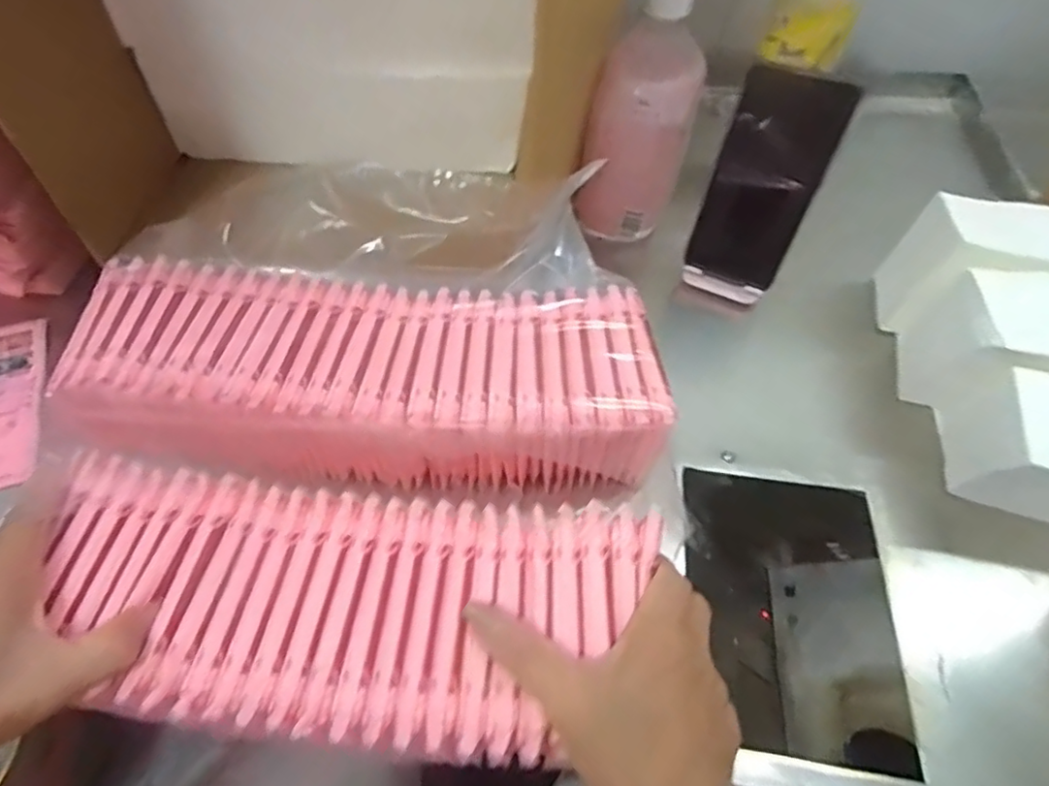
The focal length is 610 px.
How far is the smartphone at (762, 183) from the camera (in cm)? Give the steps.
Edges: (809, 72), (727, 299)
Real span parallel to the image plane: about 18.9 cm
Span in pixels = sqrt((809 - 727)^2 + (299 - 72)^2) = 241 px
Depth = focal length * real span / span in pixels = 610 * 18.9 / 241 = 47.8 cm
